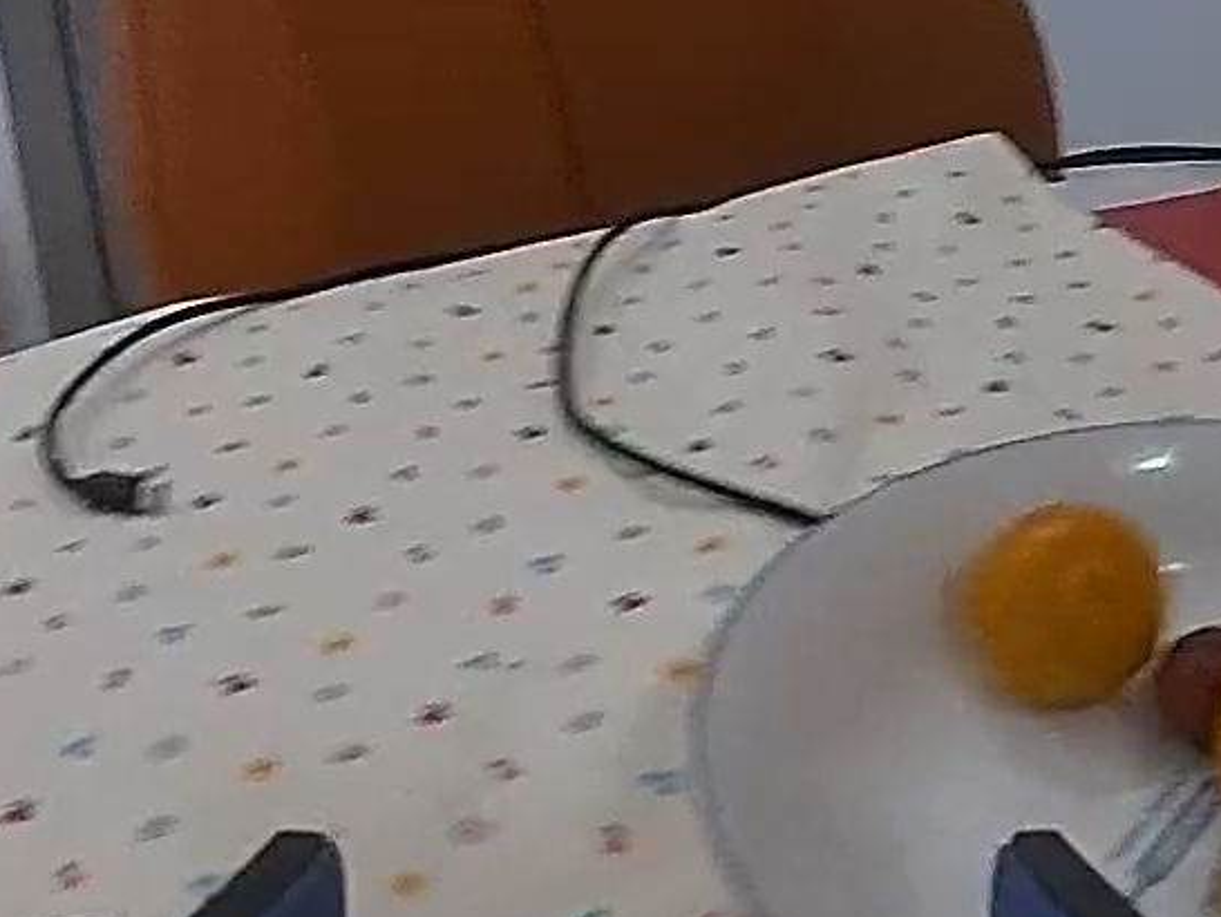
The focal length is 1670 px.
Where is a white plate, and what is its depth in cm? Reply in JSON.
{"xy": [862, 770], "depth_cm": 29.4}
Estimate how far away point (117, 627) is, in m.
0.373
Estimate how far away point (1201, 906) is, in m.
0.273
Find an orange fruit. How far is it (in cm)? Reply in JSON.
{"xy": [1058, 607], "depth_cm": 31.0}
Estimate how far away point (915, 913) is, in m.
0.272
